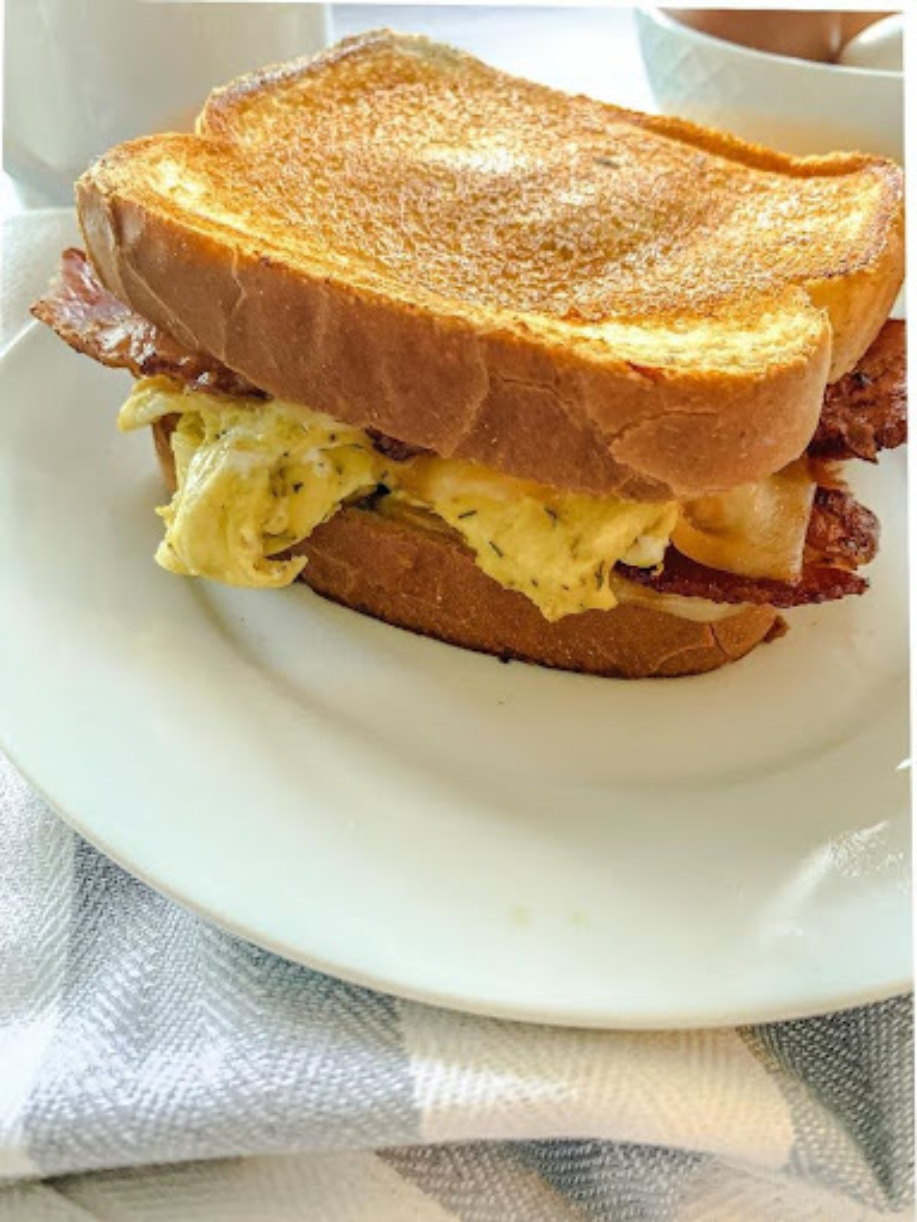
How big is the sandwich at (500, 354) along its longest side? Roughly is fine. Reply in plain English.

Probably 14cm.

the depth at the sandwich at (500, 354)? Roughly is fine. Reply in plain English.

34cm.

